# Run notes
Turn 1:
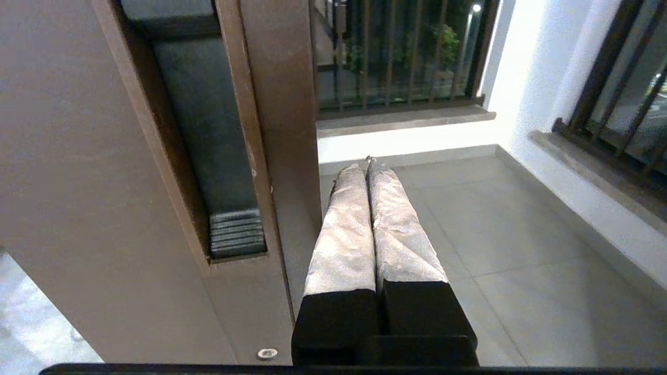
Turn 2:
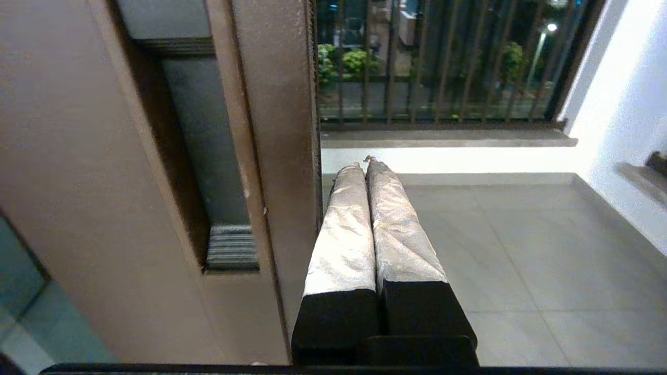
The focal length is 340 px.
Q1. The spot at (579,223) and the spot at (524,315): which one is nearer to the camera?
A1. The spot at (524,315) is closer to the camera.

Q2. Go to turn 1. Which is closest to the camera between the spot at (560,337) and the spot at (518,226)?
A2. Closer: the spot at (560,337)

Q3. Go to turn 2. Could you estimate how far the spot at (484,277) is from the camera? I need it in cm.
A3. 128.4 cm or so.

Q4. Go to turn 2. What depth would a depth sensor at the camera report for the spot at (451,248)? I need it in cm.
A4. Around 139.4 cm.

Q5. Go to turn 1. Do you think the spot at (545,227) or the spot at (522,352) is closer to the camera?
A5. It's the spot at (522,352).

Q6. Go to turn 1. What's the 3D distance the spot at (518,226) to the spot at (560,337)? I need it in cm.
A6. 48.1 cm or so.

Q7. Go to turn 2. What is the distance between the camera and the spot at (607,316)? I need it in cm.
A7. About 114.6 cm from the camera.

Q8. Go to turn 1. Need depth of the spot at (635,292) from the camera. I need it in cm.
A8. About 119.9 cm.

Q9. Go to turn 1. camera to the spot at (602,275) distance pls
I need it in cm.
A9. Around 125.1 cm.

